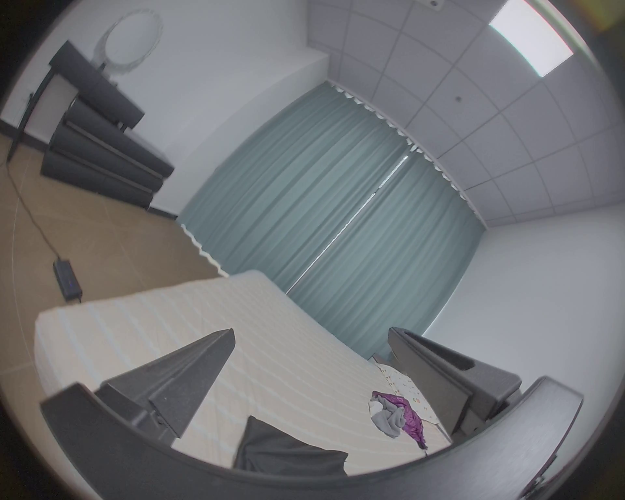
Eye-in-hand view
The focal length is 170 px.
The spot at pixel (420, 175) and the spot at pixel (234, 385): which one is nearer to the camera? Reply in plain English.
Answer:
The closer one is the spot at pixel (234, 385).
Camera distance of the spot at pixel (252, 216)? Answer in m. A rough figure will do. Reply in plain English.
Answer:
It's roughly 1.8 m from the lens.
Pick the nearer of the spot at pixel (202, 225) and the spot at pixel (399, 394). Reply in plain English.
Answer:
That's the spot at pixel (399, 394).
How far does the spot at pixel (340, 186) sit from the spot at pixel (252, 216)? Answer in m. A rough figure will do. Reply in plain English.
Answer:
The distance is about 1.0 m.
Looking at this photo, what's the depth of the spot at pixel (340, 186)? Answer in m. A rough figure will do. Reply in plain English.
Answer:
1.8 m from the camera.
